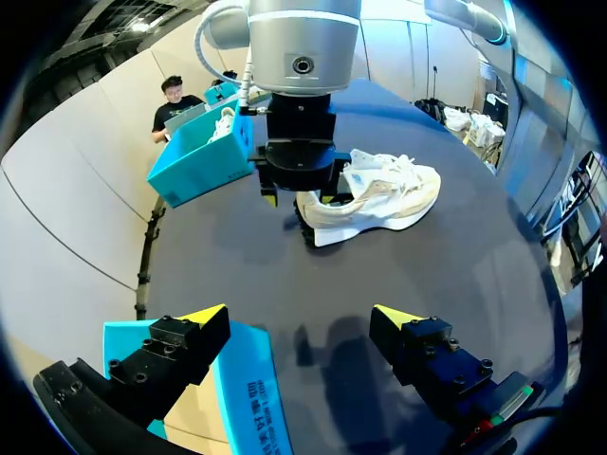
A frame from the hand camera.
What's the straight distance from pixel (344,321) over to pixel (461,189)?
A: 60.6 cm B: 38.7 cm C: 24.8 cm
B

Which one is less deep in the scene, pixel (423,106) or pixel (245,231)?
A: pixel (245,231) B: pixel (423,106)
A

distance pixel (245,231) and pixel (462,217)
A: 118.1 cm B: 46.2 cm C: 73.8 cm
B

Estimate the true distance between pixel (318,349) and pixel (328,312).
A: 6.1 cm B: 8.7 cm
A

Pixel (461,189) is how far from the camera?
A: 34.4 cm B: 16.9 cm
A

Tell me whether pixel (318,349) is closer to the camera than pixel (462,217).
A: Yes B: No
A

